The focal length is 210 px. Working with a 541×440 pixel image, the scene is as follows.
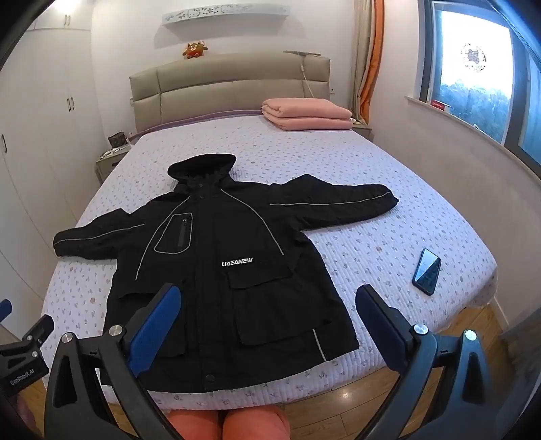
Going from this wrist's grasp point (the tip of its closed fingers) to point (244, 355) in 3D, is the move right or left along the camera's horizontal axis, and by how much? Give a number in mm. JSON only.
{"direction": "left", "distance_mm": 45}

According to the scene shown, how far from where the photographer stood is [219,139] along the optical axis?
1.172 metres

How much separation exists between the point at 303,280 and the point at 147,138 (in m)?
1.592

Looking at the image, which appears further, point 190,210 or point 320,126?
point 320,126

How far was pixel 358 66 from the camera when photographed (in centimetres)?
154.4

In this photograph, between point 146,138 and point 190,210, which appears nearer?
point 190,210

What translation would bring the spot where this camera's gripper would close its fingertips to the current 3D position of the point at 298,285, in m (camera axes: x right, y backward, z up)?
(0.061, -0.298, -0.091)

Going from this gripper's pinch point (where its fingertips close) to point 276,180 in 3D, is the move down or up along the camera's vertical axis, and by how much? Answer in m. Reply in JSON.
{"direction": "up", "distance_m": 0.213}

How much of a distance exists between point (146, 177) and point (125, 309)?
69.8 centimetres

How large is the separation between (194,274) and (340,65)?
238.4 centimetres

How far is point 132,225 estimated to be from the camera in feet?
1.826

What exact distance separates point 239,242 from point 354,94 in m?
2.244

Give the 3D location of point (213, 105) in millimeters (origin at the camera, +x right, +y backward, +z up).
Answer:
(-470, -1502, 1030)

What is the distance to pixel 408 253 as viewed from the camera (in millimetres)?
516

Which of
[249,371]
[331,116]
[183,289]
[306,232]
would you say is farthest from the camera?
[331,116]

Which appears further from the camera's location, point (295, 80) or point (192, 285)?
point (295, 80)

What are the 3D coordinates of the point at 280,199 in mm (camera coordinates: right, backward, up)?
(35, -650, 83)

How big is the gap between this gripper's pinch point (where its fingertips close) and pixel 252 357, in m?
0.273

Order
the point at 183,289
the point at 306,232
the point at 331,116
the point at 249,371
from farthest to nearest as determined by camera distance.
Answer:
the point at 331,116, the point at 306,232, the point at 183,289, the point at 249,371

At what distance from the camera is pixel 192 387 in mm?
266

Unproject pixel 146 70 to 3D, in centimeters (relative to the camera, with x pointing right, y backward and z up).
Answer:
(-109.2, -120.0, 138.9)

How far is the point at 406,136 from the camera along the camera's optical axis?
1.530 metres

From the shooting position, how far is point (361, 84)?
1.674 metres

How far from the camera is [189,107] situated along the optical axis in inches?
57.63

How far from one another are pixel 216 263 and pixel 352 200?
0.491 m

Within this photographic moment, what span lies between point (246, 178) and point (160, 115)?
1322 millimetres

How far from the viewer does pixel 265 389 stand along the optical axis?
0.293 m
